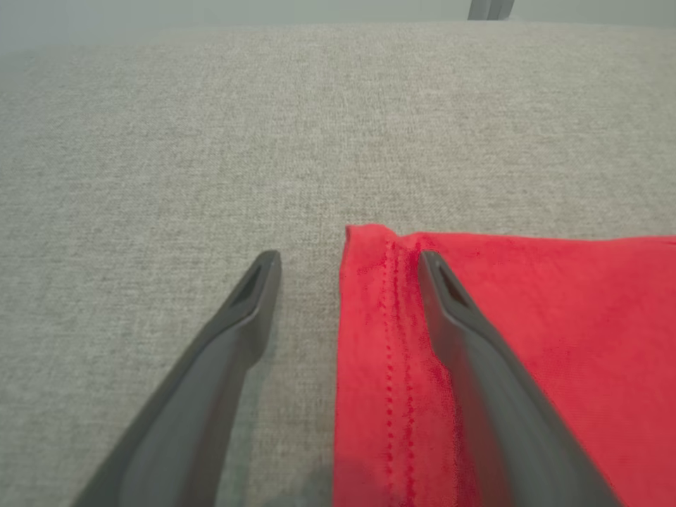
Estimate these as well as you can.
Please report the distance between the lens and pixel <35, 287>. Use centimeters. 11.4 centimeters
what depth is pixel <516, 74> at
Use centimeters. 17.5 centimeters
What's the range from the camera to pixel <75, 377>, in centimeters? 9.7 centimeters
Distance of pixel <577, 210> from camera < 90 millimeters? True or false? False
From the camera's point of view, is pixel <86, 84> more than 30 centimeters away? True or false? False
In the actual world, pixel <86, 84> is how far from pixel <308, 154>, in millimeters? 153 millimeters
